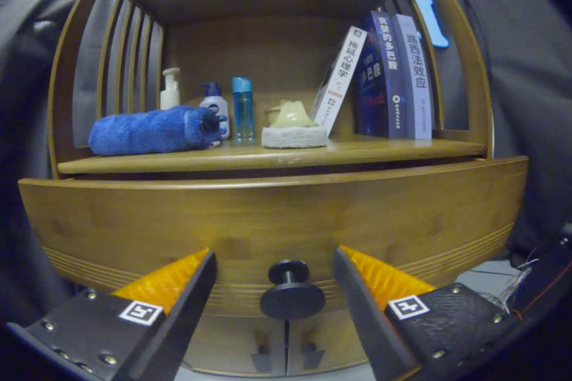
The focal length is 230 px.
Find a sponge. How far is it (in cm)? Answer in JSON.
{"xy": [294, 136], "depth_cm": 23.0}
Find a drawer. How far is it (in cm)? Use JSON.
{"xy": [269, 220], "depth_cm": 14.8}
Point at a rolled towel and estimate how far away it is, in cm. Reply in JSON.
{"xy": [146, 131], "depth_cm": 24.1}
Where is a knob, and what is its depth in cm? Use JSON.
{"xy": [290, 290], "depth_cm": 11.9}
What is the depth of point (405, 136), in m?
0.335
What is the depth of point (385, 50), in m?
0.312
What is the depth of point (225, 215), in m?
0.147
